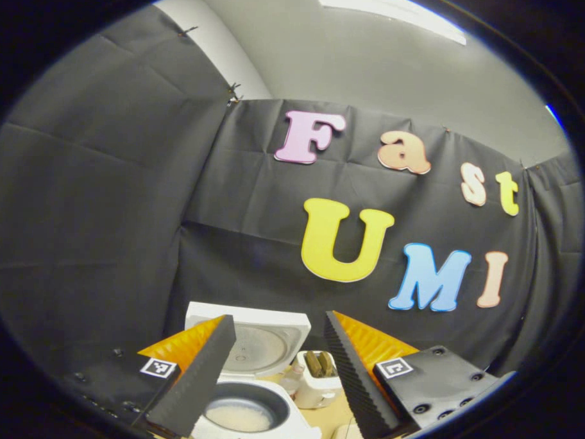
Question: Depth to point (321, 79), please. Measure in m.
Answer: 2.048 metres.

Question: When you look at this photo, can you tell me which of the two, point (290, 97) or point (138, 110), is positioned farther away from the camera that took it?
Answer: Point (290, 97).

Question: Find the distance between point (325, 240) and the camera. Measure in m.
Answer: 0.765 metres.

